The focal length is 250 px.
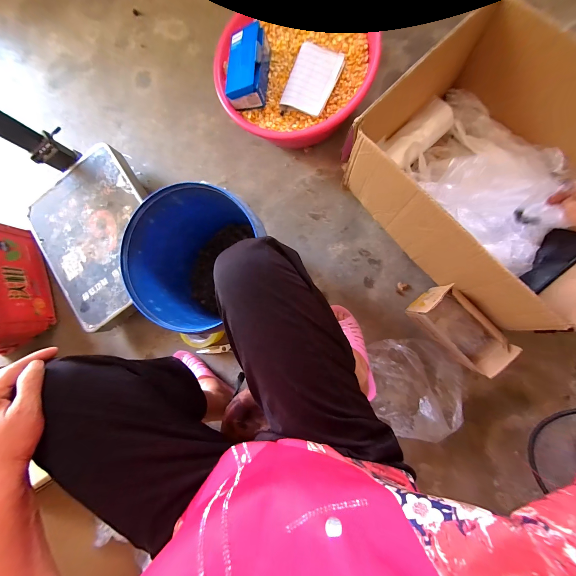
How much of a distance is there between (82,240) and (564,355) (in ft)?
3.869

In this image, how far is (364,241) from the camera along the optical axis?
0.631m

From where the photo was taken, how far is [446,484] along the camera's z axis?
57.0 centimetres

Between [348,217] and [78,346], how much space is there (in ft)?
2.805

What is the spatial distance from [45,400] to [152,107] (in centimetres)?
84.3

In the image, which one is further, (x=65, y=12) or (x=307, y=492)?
(x=65, y=12)

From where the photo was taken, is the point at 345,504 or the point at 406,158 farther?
the point at 406,158

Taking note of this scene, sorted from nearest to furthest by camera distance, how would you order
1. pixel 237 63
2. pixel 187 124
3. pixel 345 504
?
pixel 345 504, pixel 237 63, pixel 187 124

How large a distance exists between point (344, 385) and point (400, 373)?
31.5 cm

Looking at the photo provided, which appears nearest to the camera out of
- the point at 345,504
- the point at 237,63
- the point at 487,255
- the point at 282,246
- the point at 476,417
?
the point at 345,504

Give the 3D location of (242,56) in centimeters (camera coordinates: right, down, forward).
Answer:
(-9.5, -48.7, 52.4)

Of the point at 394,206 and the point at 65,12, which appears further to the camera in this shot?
the point at 65,12

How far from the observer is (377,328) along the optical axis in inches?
24.74

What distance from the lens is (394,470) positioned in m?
0.311

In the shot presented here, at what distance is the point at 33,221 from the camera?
2.241ft

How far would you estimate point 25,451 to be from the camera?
0.258 meters

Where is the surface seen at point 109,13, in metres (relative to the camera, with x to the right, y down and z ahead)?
(-0.570, -0.877, 0.799)

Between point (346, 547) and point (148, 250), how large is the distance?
0.527 m

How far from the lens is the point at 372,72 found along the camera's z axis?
511 millimetres

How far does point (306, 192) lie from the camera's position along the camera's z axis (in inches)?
26.06

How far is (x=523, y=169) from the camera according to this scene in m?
0.515

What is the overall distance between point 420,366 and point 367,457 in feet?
1.025

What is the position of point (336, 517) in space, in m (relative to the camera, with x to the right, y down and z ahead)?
(0.031, 0.145, 0.158)
